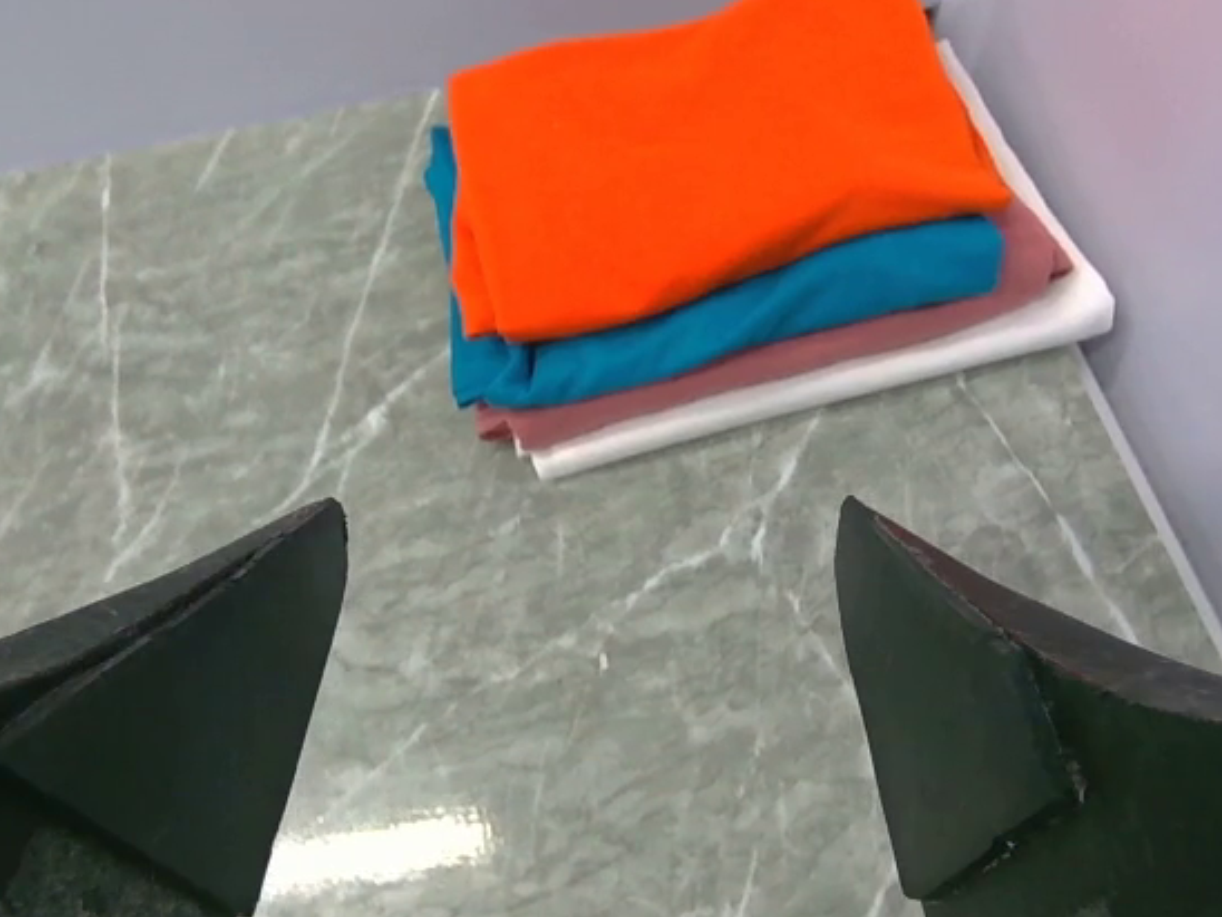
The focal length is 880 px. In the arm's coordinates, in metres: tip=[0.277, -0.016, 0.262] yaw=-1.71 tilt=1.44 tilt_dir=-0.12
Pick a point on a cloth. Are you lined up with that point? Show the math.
Cloth: pixel (661, 166)
Going straight down, the gripper lands at: (691, 788)
Offset right in the picture ≈ 0.000 m
Offset up in the picture ≈ 0.272 m
Picture right, in the arm's axes = (cos(yaw), sin(yaw)) = (cos(-1.71), sin(-1.71)) = (-0.139, -0.990)
Picture up, in the arm's axes = (-sin(yaw), cos(yaw)) = (0.990, -0.139)
Move = offset right * picture right + offset up * picture up = 0.000 * (-0.139, -0.990) + 0.272 * (0.990, -0.139) = (0.269, -0.038) m
Target = tip + move = (0.277, -0.016) + (0.269, -0.038) = (0.546, -0.054) m
Length of the move = sqrt(0.269^2 + (-0.038)^2) = 0.272 m
Lined up (within 0.02 m)? 0.272 >= 0.02, so no
